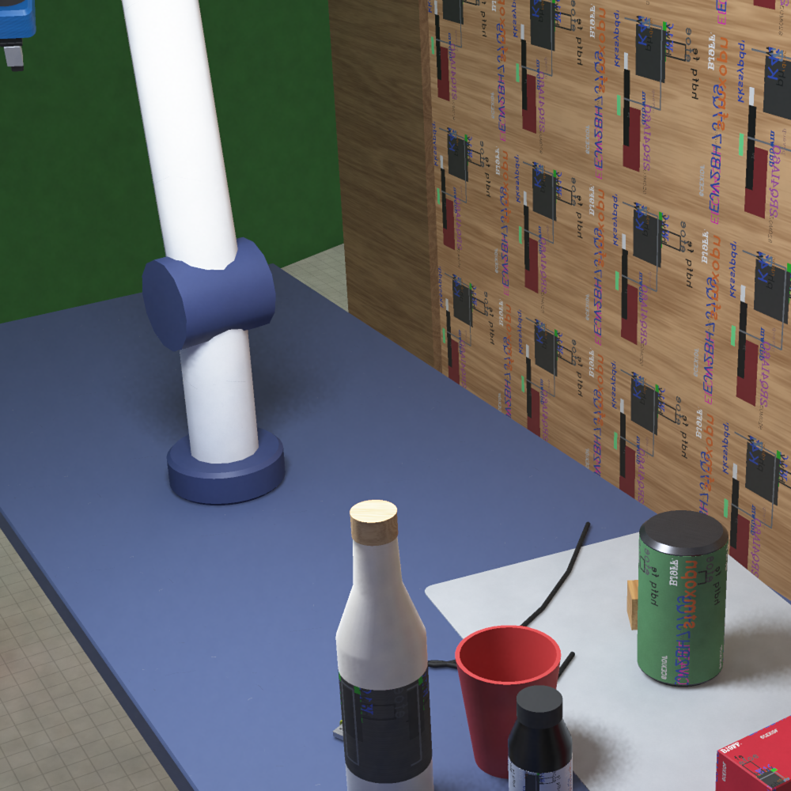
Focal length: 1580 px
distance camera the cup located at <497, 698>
42.6in or so.
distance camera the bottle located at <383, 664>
40.2in or so.
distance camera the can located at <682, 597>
46.1in or so.
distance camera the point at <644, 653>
47.8in or so.
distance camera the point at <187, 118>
55.3in or so.
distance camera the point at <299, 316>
77.3in or so.
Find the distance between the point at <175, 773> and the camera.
Approximately 45.9in.
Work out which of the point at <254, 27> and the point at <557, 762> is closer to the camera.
I'd say the point at <557, 762>.
